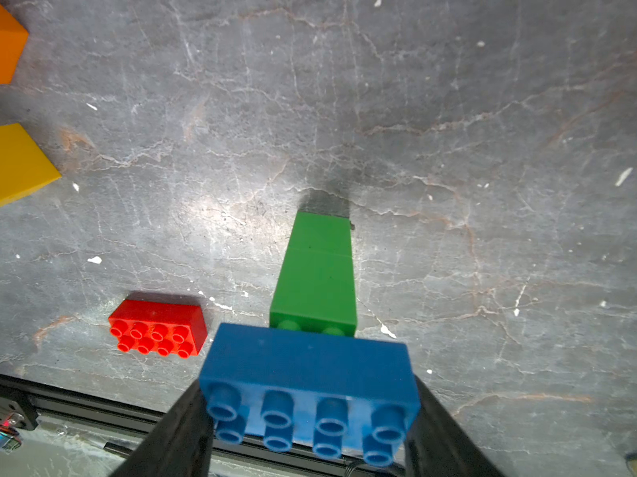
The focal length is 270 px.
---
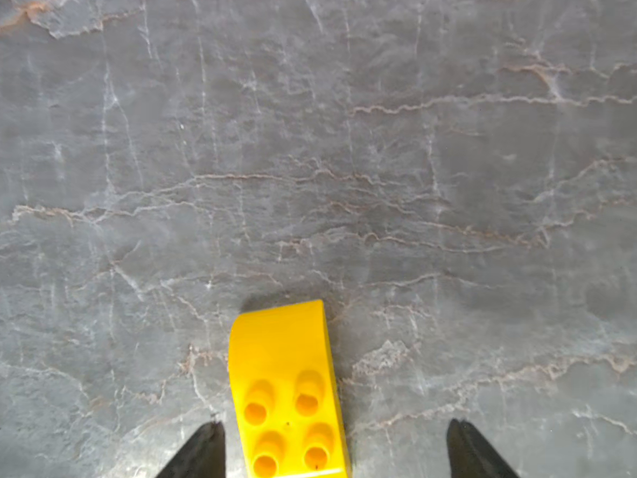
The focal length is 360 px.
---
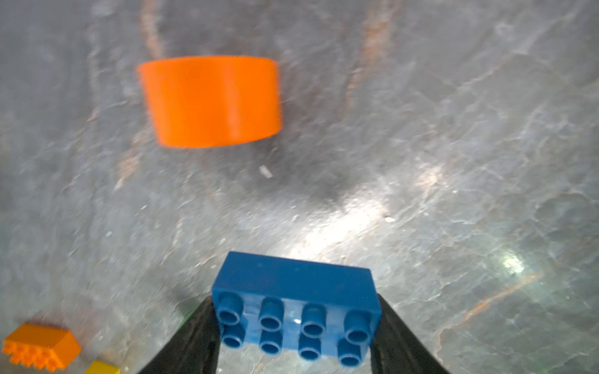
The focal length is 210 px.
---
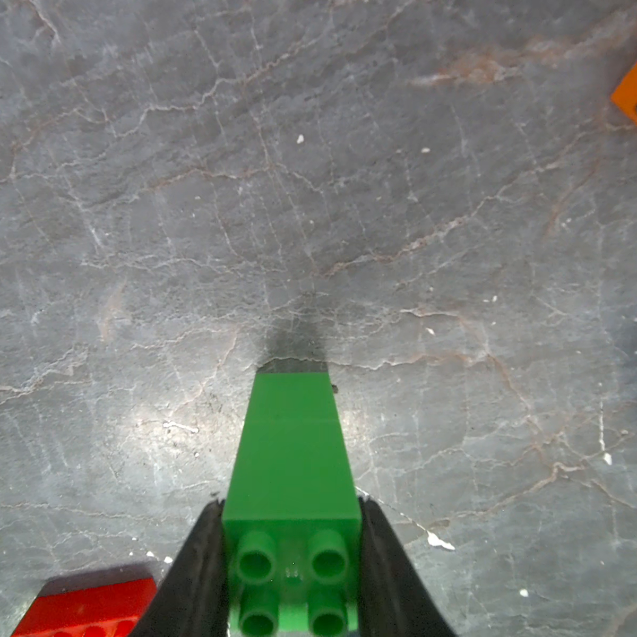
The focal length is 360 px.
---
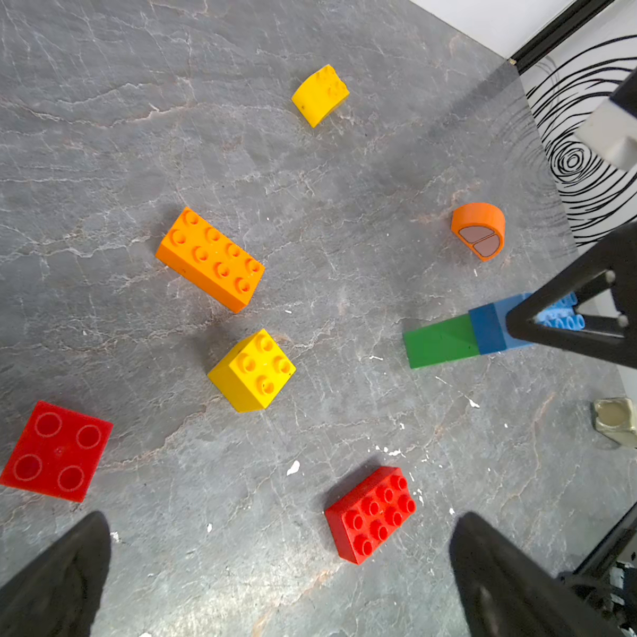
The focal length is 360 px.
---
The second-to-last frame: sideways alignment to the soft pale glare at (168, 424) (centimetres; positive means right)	-6
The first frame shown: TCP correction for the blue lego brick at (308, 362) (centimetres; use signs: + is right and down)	0, -2
